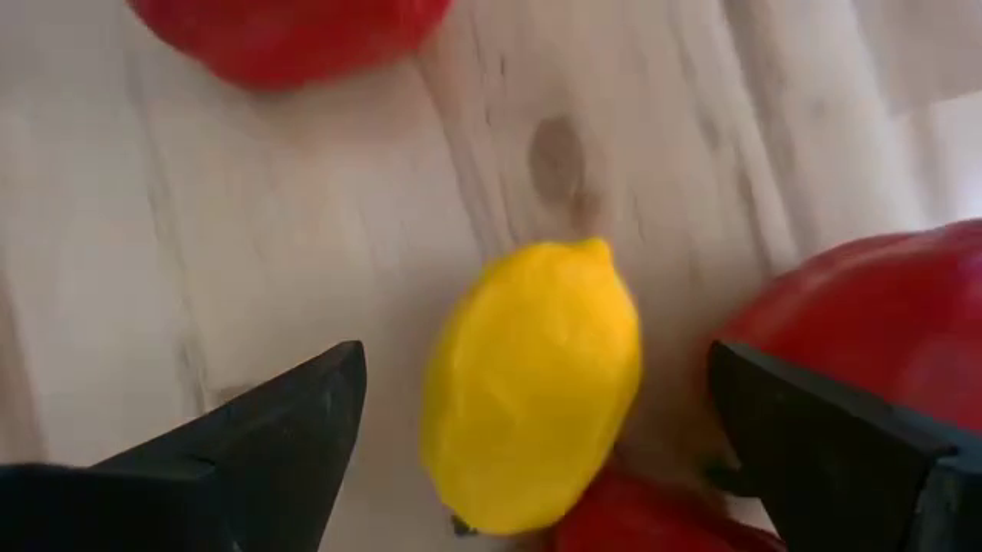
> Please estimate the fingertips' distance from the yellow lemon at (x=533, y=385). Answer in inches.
approx 0.3in
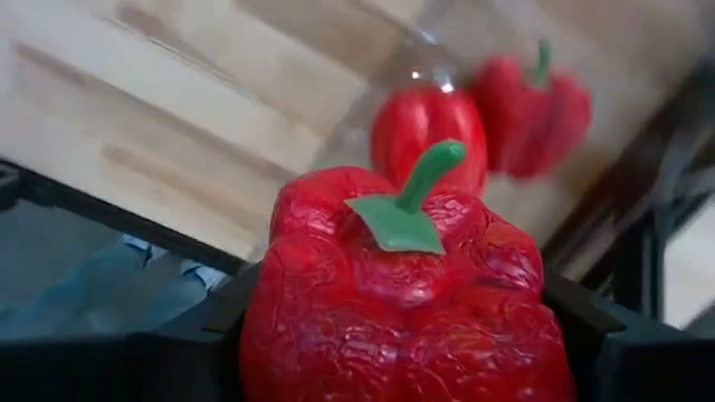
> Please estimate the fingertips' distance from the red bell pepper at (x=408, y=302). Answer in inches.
approx 1.7in
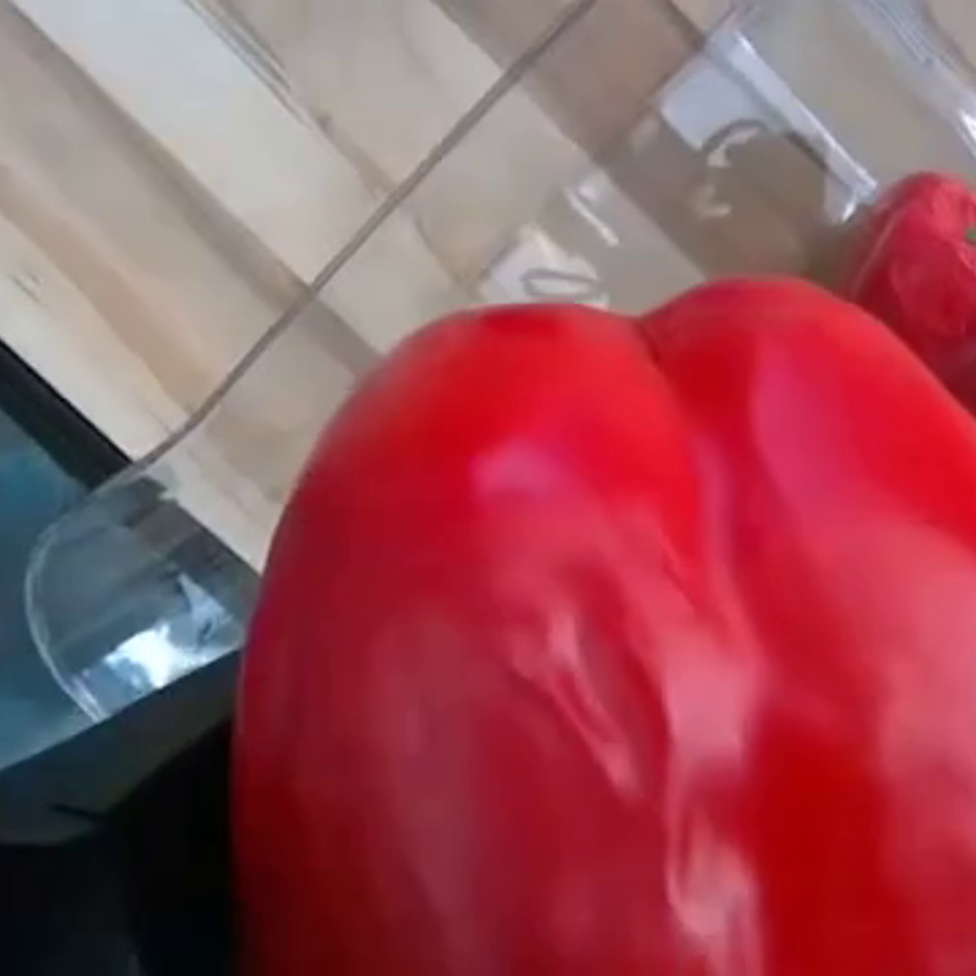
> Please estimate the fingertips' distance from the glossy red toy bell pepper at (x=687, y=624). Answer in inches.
approx 1.8in
